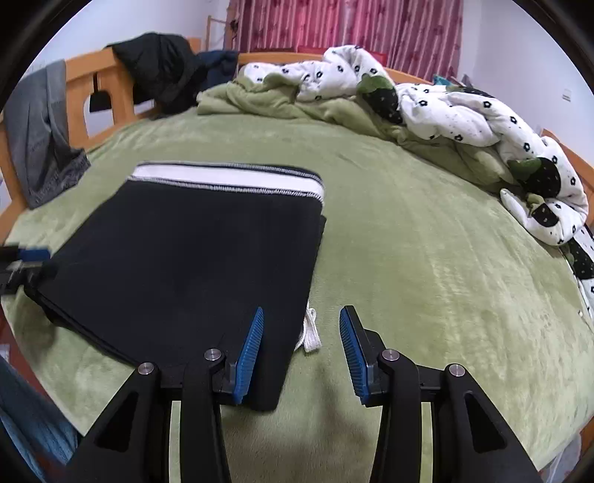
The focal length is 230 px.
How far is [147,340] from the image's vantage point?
133mm

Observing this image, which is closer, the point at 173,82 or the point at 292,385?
the point at 292,385

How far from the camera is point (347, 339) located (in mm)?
100

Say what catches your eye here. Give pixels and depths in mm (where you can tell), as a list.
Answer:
- dark jacket (160,70)
- white drawstring (310,332): 180 mm
- green blanket (427,278): 248 mm
- pants (186,260): 183 mm
- grey garment (41,138)

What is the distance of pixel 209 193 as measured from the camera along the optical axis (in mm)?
234

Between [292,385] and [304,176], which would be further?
[304,176]

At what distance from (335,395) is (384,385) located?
0.110 metres

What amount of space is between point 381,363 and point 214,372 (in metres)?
0.059

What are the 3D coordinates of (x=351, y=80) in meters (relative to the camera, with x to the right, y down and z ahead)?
(0.161, -0.559, 0.575)

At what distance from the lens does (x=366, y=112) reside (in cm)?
60.7

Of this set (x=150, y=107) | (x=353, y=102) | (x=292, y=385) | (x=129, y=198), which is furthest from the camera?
(x=150, y=107)

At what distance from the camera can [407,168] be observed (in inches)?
19.07

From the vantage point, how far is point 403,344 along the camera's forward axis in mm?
187

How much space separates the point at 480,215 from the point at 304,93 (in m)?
0.633

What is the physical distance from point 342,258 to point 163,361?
0.208 m

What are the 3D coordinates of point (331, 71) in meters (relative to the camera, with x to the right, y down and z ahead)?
(0.095, -0.574, 0.552)

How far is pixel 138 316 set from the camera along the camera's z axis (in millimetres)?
143

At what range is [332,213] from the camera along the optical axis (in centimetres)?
31.7
